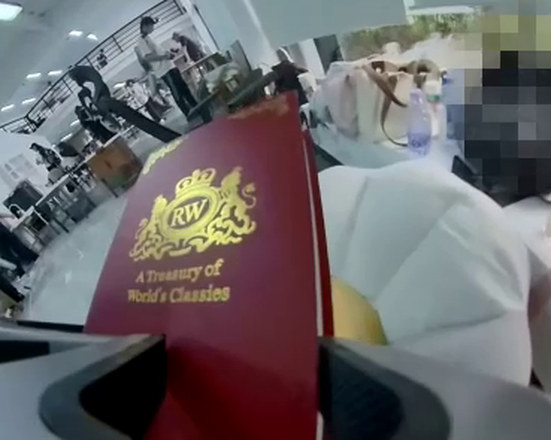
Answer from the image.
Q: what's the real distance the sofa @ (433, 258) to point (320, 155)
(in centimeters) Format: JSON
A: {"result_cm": 123.1}
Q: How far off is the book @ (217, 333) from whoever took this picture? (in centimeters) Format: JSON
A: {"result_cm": 8.3}
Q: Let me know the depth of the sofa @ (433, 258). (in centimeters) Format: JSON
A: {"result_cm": 41.1}
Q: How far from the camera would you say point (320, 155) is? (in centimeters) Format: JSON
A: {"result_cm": 152.9}
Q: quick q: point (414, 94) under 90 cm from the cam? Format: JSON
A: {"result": true}
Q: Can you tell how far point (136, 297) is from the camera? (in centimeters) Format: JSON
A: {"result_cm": 10.0}
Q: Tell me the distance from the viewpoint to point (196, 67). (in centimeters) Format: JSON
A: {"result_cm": 274.8}
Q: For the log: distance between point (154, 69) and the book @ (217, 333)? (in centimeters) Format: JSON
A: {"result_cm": 389.6}
